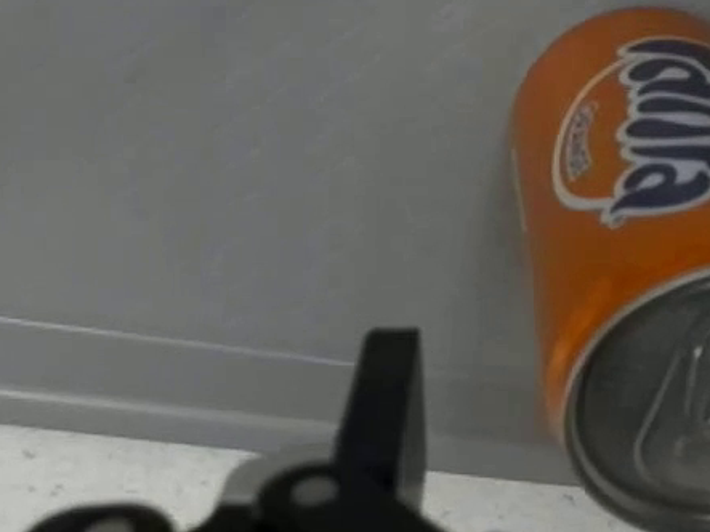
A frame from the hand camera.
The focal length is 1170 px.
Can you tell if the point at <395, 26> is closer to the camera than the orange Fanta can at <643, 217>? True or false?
false

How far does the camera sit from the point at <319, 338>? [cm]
around 29.9 cm

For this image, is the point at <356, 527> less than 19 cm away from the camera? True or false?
true

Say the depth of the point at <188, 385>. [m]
around 0.299 m

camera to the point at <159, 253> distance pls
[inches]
around 11.4 in

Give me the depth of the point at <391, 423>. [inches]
around 5.2 in

